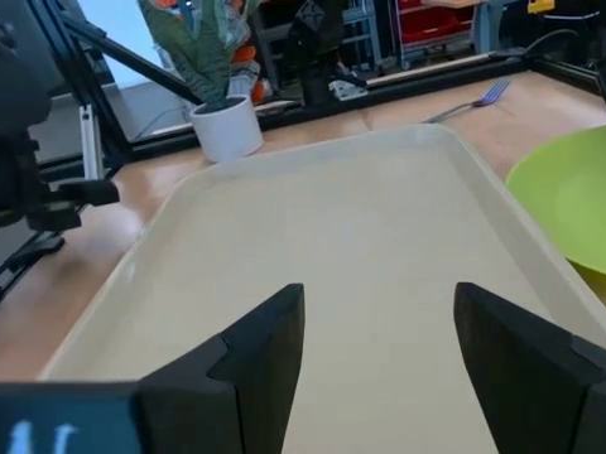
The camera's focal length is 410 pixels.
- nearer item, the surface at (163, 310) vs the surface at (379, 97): The surface at (163, 310).
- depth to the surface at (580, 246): 0.282 m.
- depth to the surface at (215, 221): 0.476 m.
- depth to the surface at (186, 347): 0.312 m.
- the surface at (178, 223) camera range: 0.496 m.
